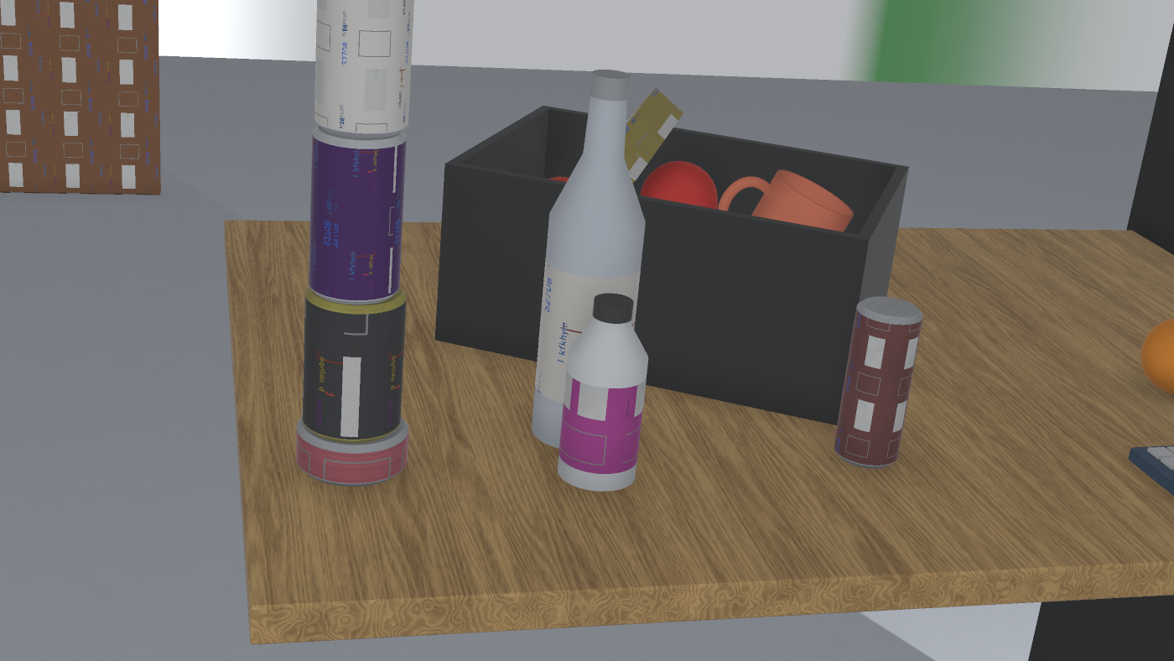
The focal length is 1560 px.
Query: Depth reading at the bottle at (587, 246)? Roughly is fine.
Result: 1.2 m
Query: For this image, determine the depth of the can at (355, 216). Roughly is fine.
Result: 1.1 m
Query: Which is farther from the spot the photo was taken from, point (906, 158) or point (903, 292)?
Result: point (906, 158)
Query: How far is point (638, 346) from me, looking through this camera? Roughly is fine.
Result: 1.2 m
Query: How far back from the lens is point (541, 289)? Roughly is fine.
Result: 1.4 m
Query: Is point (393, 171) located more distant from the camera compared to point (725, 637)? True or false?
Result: false
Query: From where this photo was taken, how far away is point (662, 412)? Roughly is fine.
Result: 1.3 m
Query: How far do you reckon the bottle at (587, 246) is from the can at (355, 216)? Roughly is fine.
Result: 0.2 m
